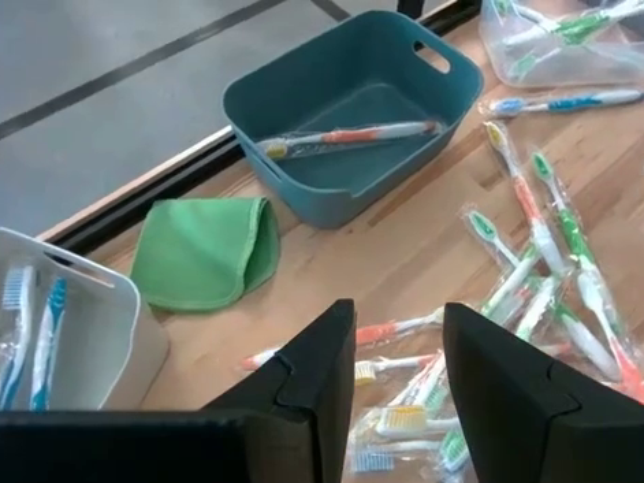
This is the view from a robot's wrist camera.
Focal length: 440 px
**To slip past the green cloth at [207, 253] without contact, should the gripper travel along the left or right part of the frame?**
right

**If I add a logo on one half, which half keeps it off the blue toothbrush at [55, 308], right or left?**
right

